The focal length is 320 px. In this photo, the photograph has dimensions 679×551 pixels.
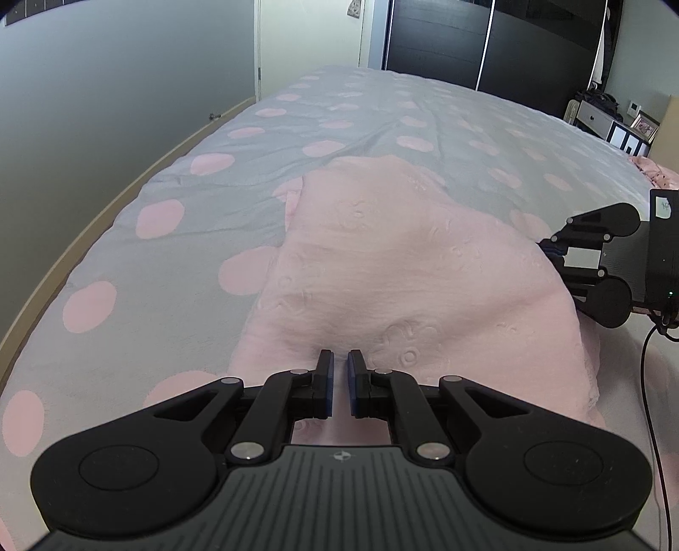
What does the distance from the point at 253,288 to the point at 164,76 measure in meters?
1.533

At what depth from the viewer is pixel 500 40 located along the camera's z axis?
1.542 meters

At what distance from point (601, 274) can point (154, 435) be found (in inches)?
12.84

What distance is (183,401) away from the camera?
7.7 centimetres

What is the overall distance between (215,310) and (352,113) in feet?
1.952

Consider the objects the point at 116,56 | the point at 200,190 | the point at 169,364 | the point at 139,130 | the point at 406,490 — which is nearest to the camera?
the point at 406,490

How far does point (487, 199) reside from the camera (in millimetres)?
436

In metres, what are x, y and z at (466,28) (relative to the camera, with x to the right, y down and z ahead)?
(0.869, -1.798, 1.551)

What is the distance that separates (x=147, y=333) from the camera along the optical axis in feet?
0.789

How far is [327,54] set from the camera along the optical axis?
6.121ft

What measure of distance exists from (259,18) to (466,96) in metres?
1.775

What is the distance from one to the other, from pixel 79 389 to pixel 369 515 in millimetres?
285

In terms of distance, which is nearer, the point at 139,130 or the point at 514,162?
the point at 514,162

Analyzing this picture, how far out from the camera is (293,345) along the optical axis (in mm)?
151

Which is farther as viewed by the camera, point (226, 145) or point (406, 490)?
point (226, 145)

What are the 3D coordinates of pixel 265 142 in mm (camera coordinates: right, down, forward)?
(-137, -253, 515)

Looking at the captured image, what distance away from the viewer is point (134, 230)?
0.332m

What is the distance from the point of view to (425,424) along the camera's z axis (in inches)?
2.70

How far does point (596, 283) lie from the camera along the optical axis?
222mm

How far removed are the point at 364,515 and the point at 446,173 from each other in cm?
51.9

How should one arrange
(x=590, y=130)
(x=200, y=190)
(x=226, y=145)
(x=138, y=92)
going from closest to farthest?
(x=200, y=190) < (x=226, y=145) < (x=138, y=92) < (x=590, y=130)

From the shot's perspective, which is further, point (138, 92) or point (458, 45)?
point (458, 45)

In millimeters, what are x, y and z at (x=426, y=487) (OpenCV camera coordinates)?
(16, 38, 49)
